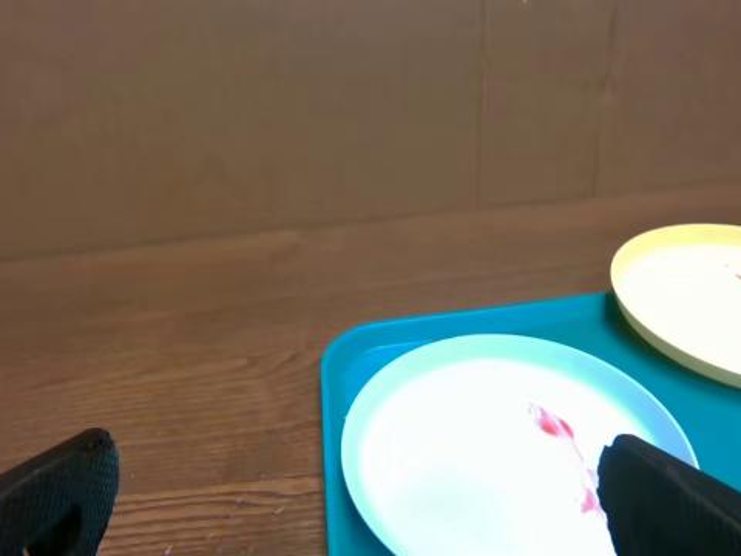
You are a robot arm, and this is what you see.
- To reach the pale plate near [482, 450] from the image centre, should the gripper move towards or away from the image's left edge? Return JSON.
- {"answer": "away from"}
- To get the pale plate near [482, 450] more centred, should the arm rotate the camera a bit right? Return JSON.
- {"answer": "yes"}
